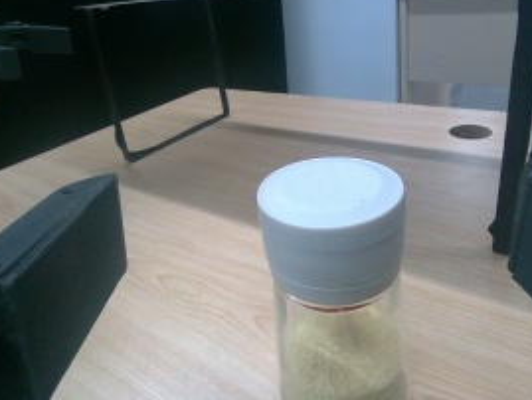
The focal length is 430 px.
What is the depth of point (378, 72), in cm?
191.7
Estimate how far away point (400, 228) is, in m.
0.195
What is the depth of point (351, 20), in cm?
190.3
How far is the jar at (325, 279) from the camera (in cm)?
20.0
